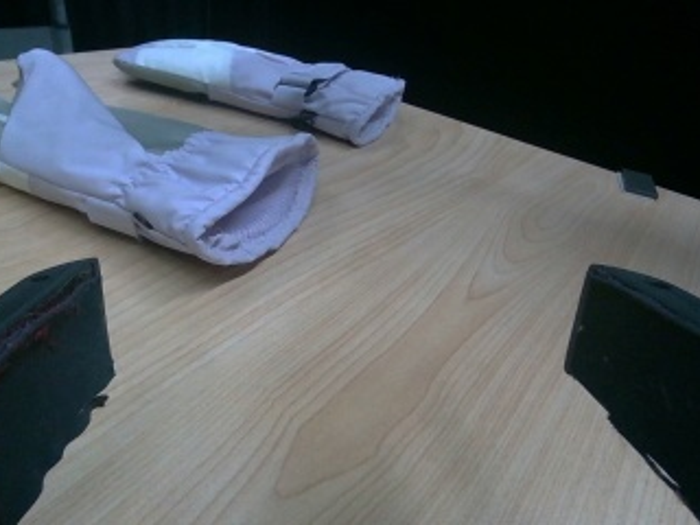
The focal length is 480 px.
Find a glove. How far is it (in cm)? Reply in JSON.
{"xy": [335, 99], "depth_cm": 34.9}
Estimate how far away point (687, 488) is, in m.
0.067
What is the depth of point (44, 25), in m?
1.481
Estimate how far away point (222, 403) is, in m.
0.156
